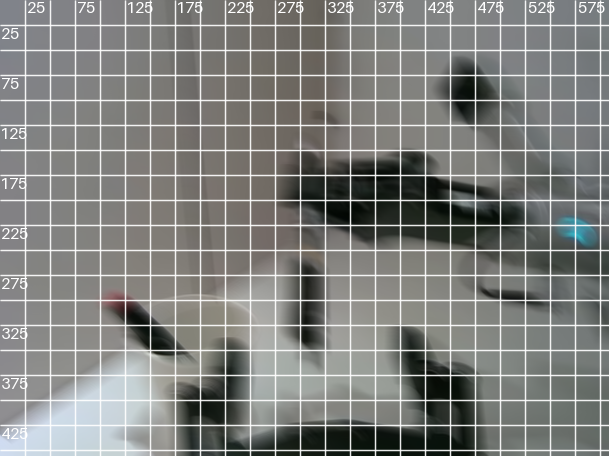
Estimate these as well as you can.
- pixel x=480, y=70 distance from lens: 29.5 cm
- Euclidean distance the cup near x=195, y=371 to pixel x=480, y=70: 31.1 cm
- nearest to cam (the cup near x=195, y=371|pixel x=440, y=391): pixel x=440, y=391
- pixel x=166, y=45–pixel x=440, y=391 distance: 43.3 cm
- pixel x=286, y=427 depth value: 34.3 cm
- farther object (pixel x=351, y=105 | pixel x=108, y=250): pixel x=351, y=105
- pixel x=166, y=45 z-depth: 41.7 cm
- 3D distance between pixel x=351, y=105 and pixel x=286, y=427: 63.7 cm
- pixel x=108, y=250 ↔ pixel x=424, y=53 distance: 63.5 cm
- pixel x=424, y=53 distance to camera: 70.3 cm
